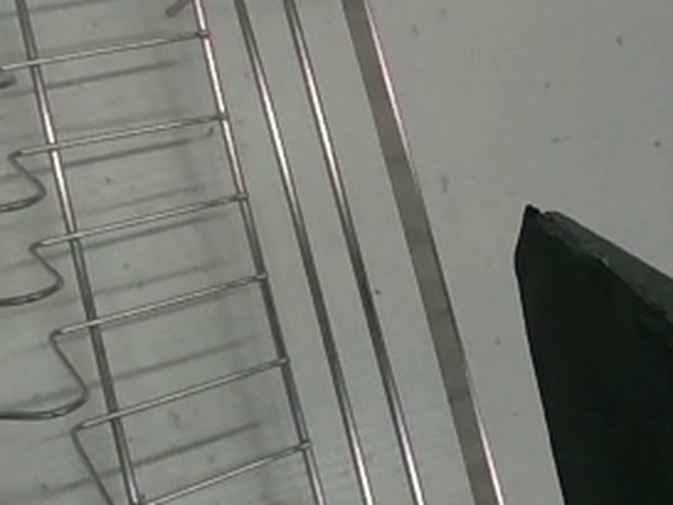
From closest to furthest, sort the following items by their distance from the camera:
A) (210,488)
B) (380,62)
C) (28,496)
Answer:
1. (380,62)
2. (28,496)
3. (210,488)

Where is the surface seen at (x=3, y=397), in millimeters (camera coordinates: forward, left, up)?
(330, 114, -49)

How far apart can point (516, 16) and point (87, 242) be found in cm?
21.6

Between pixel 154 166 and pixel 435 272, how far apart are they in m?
0.13

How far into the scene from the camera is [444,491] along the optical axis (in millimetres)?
393

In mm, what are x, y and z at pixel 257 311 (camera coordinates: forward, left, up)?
(368, 30, -21)

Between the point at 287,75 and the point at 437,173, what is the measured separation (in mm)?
76

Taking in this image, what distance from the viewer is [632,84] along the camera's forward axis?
17.69 inches

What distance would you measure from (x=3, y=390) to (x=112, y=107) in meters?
0.11

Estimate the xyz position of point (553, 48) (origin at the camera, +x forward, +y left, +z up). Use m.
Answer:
(0.434, -0.098, 0.093)

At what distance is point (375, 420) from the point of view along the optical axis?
384mm

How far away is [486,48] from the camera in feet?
1.38

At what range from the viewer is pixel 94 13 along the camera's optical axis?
0.35 meters

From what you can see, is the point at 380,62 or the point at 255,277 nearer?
the point at 380,62

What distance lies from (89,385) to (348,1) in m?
0.16

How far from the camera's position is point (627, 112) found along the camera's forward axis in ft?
1.46

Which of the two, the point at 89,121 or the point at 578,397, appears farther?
the point at 89,121

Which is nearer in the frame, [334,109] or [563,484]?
[563,484]

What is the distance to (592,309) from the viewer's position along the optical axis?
0.395 ft

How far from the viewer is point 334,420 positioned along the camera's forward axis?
1.236ft

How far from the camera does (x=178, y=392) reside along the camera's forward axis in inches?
13.93

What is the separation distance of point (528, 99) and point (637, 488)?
13.12 inches

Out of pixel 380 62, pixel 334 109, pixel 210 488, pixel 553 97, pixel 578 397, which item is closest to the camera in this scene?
pixel 578 397
